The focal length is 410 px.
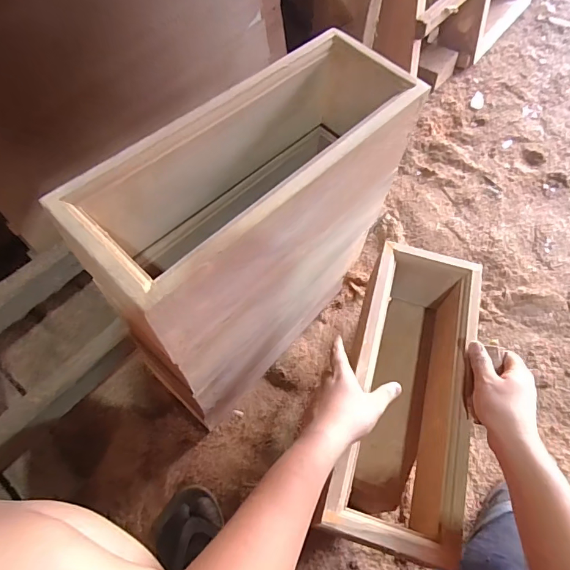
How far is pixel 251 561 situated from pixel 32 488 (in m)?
0.48

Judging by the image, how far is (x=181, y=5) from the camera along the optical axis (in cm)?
80.4

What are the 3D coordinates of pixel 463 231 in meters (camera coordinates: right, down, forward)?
(0.425, -0.127, 0.965)

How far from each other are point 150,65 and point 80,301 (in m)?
0.50

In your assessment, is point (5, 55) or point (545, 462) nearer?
point (545, 462)

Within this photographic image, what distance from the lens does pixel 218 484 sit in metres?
0.70

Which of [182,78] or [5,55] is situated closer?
[5,55]

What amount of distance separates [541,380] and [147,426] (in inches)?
29.50

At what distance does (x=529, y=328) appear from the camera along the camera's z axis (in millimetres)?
856

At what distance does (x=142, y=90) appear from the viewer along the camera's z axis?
0.84m

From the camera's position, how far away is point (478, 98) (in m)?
1.19

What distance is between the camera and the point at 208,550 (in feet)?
1.09

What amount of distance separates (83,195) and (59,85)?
50.3cm

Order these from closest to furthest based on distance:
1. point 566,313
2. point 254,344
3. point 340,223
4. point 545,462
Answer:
point 545,462 → point 340,223 → point 254,344 → point 566,313

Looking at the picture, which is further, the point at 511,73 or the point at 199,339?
the point at 511,73

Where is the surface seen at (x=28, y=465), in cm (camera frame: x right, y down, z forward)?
(-40.4, 28.4, 63.9)

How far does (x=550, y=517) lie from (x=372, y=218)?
0.41 m

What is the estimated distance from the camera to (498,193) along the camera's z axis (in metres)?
1.03

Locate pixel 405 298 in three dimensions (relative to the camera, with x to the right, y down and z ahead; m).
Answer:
(0.187, 0.021, 0.630)

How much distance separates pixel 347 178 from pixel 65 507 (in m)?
0.42

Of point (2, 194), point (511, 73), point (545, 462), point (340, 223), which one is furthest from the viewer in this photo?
point (511, 73)

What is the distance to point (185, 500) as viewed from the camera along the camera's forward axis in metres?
0.65

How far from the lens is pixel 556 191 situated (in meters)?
1.05
